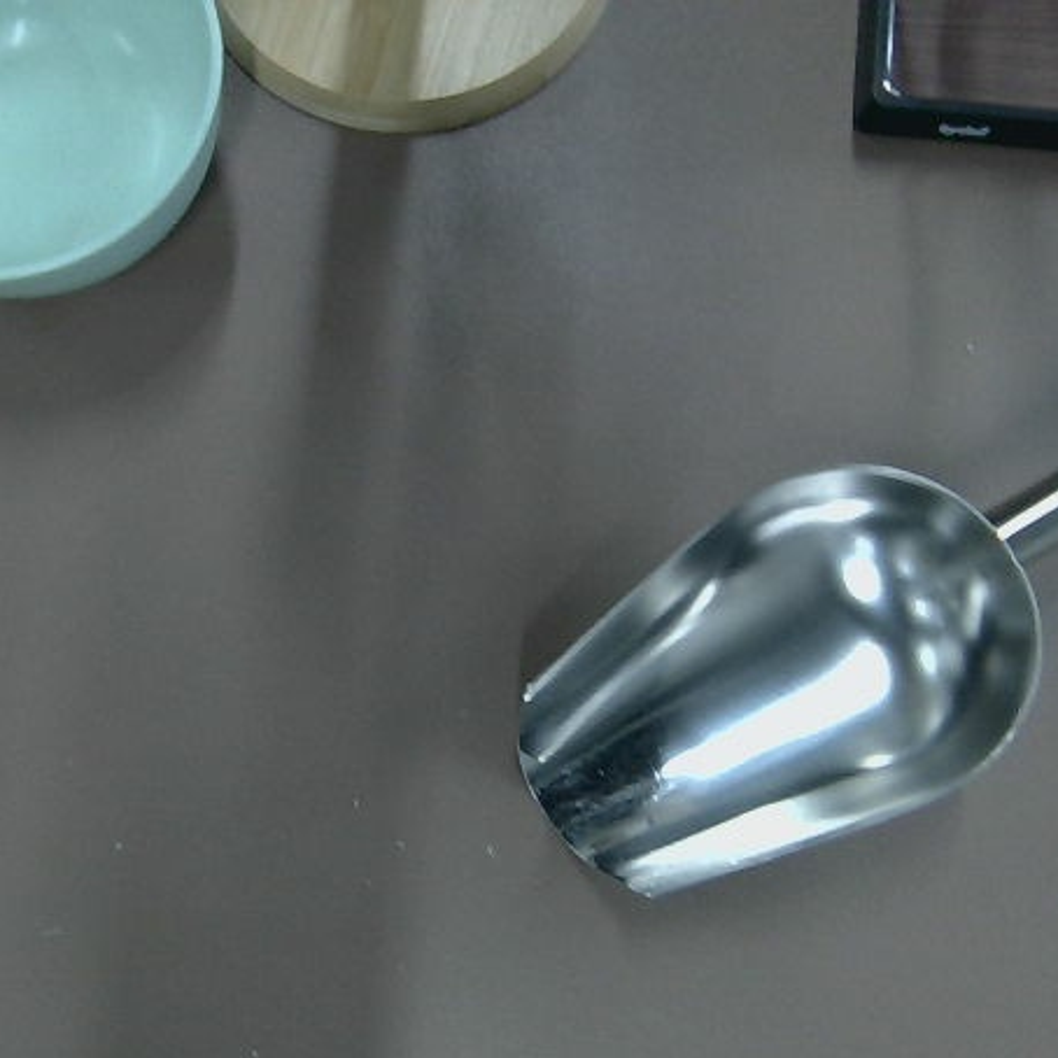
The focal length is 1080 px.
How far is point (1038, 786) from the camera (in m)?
0.33
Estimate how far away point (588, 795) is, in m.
0.32
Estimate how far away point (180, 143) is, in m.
0.35
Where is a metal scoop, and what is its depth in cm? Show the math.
Pixel: (823, 662)
Opposite edges: (798, 479), (910, 808)
Size in the image = sqrt((910 - 798)^2 + (808 - 479)^2) = 348 px
Actual size ≈ 9.6 cm
Depth = focal length * actual size / size in the image = 1080 * 9.6 / 348 = 29.8 cm
